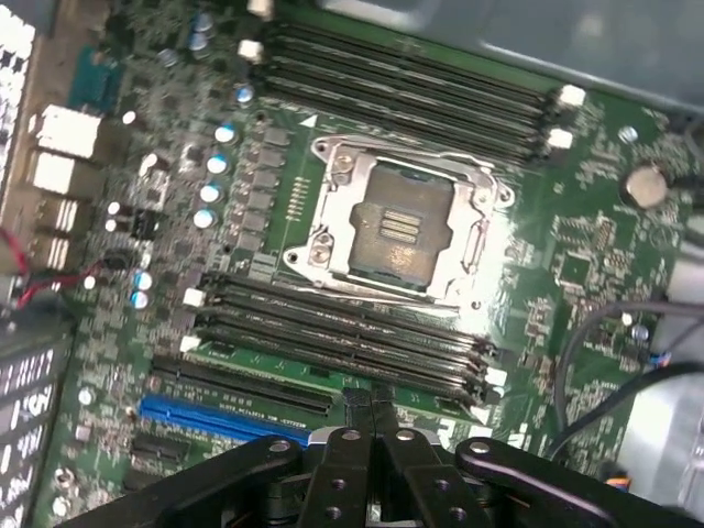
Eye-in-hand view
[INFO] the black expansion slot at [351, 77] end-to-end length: 13.6 cm
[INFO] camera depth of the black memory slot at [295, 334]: 21.5 cm
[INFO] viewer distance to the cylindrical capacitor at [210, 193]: 20.4 cm
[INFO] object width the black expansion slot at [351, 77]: 3.7 cm
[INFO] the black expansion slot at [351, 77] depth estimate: 20.9 cm
